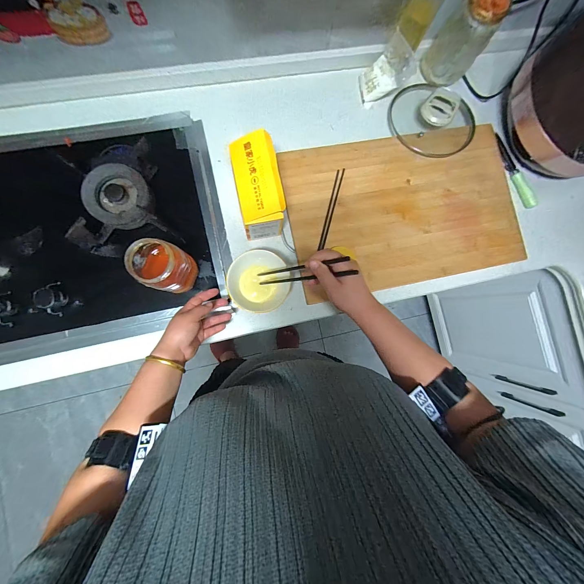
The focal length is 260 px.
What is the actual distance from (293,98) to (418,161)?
327mm

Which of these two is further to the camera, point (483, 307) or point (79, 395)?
point (79, 395)

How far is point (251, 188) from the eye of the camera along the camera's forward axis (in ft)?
1.52

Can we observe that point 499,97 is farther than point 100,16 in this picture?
Yes

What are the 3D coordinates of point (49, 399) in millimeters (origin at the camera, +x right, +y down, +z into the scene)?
(-1130, 498, 1216)

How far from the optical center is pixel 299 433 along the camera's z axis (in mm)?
250

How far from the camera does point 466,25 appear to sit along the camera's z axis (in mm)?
529

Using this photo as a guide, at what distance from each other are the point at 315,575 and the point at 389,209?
608mm

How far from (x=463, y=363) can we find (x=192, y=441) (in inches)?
49.48

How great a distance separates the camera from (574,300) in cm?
68.7

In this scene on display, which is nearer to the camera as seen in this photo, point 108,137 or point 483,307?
point 108,137

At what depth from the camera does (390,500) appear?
0.609ft

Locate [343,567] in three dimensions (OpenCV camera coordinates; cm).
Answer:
(3.1, 16.5, 15.7)

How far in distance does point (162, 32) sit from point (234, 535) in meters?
0.76

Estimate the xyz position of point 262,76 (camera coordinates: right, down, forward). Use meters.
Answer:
(-0.069, -0.504, 0.610)

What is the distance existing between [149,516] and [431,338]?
1487 mm

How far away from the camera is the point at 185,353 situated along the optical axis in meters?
0.42

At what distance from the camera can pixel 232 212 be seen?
598 millimetres

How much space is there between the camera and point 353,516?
181 millimetres

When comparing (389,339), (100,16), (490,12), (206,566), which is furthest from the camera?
(490,12)

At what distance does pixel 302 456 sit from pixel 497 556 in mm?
134

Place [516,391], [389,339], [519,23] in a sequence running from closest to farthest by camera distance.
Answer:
[389,339] < [519,23] < [516,391]

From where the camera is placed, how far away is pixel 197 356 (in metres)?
1.26
